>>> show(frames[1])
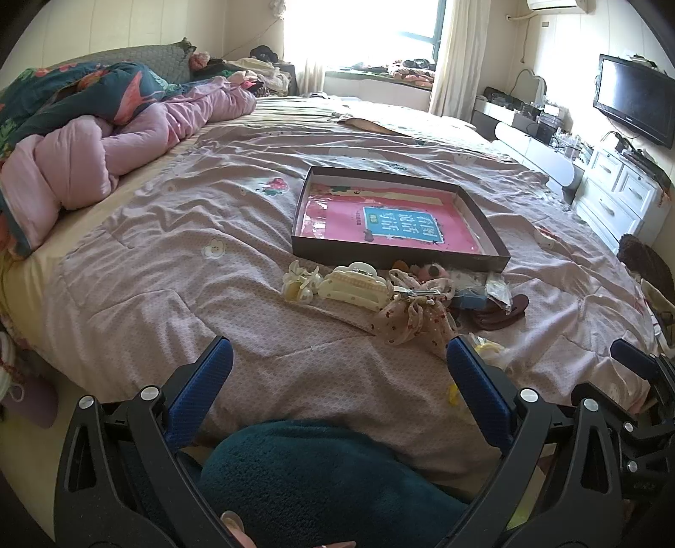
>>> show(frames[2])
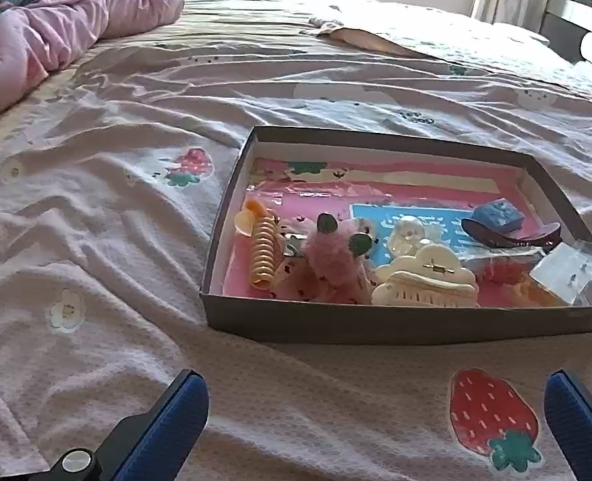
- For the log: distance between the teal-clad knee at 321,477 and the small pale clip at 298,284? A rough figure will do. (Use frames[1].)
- 0.18 meters.
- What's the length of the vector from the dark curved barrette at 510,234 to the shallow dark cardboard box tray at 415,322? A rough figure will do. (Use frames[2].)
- 0.16 meters.
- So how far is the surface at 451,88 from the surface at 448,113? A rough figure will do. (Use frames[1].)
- 0.31 meters.
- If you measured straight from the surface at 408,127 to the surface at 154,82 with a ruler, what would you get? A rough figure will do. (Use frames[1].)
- 1.04 meters.
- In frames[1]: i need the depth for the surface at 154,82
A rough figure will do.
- 0.52 meters.
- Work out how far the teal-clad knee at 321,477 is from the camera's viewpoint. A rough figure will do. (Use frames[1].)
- 0.13 meters.
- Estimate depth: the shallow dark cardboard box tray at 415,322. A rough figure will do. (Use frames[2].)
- 0.23 meters.
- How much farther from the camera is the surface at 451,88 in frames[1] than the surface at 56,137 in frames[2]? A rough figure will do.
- 1.60 meters.
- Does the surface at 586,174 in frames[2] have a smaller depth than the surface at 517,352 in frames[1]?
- No.
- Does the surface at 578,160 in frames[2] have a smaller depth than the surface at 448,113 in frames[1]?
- Yes.
